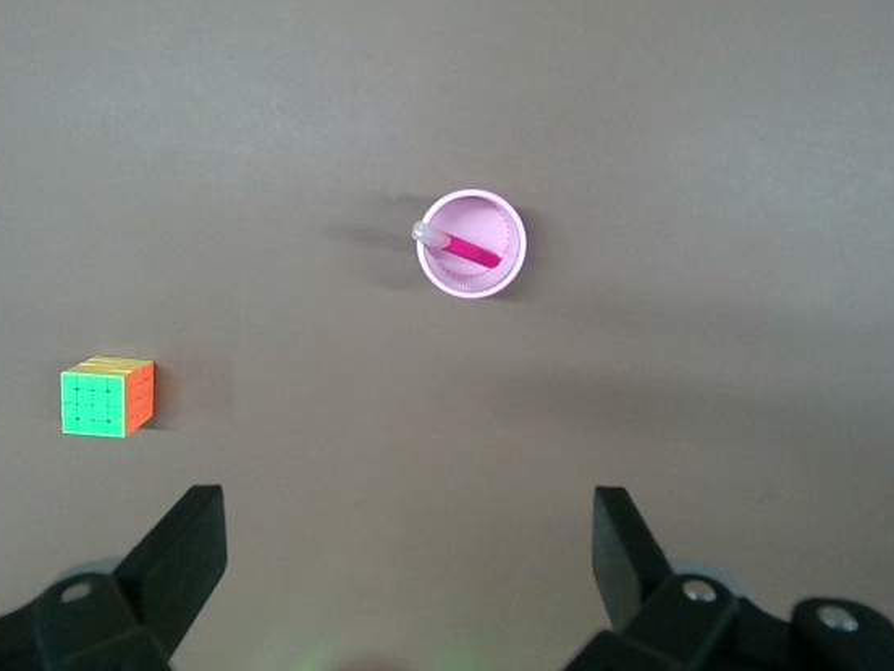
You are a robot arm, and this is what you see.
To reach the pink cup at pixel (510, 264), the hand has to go right.
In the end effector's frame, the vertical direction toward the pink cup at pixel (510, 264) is up.
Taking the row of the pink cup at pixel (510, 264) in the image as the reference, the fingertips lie below it.
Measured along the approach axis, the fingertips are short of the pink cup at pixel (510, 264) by 38.8cm.
